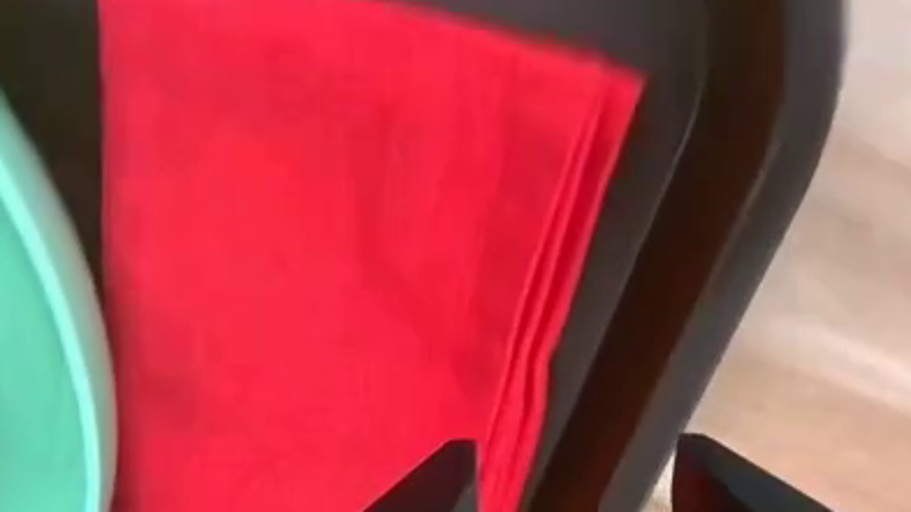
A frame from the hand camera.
### How would the gripper need to translate, in its own coordinates, for its tips to touch the red napkin @ x=360, y=147 in centimeters? Reply in plain English.
About 4.1 cm left, 3.6 cm up and 7.5 cm forward.

